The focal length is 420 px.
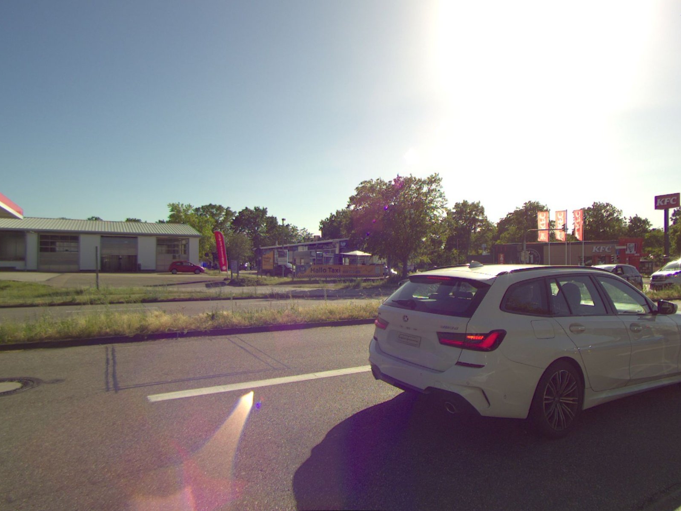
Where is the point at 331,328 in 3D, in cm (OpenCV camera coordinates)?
(-18, 151, 902)

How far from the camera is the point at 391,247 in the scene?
30.3m

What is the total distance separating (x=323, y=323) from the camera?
31.0ft

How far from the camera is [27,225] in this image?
152 ft

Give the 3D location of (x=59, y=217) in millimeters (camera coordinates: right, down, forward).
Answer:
(-36089, -4655, 54614)

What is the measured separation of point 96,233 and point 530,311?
55.4 meters

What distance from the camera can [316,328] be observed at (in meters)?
9.00

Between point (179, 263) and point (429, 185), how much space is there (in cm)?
3054

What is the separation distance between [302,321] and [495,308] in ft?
20.6

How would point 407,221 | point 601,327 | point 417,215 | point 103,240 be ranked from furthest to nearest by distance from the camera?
point 103,240
point 417,215
point 407,221
point 601,327

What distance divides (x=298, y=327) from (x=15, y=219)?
180ft

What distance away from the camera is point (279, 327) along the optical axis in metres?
8.93

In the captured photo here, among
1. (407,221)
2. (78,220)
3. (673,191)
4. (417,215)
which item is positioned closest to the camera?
(407,221)

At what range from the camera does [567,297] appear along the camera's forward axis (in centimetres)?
399

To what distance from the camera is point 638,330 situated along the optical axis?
168 inches

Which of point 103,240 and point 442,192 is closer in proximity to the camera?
point 442,192

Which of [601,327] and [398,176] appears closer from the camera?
[601,327]

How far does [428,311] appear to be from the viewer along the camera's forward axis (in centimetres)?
359

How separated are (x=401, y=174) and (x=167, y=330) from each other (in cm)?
2725

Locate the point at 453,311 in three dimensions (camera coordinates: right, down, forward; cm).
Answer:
(94, 45, 345)

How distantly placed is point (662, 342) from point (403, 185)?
30.3 metres

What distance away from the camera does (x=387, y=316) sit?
4.11 meters

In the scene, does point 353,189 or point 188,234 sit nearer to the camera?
point 353,189
